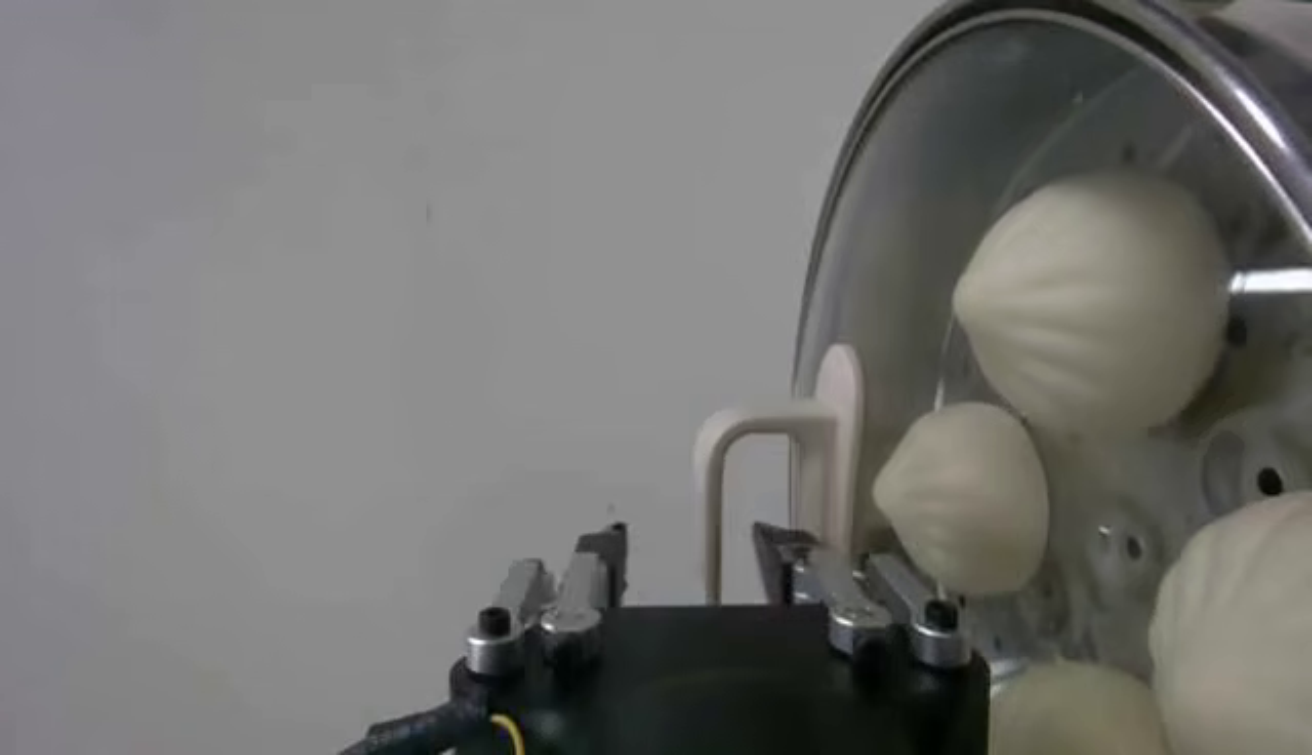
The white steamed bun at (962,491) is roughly 2.3 in across.
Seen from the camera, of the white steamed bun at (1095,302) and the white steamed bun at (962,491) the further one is the white steamed bun at (962,491).
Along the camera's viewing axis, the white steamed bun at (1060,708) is 7.5 in out.
